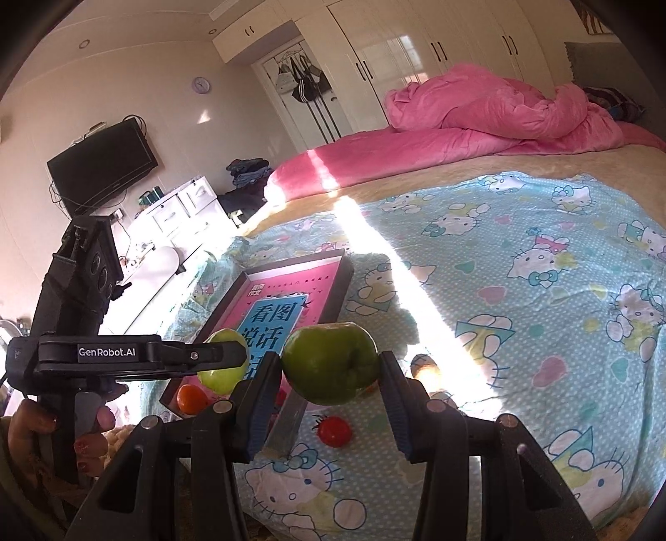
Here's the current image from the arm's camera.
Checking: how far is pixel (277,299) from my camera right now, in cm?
about 41.5 centimetres
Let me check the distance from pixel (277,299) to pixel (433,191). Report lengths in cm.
about 40.1 centimetres
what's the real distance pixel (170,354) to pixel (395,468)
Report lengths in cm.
about 18.4 centimetres
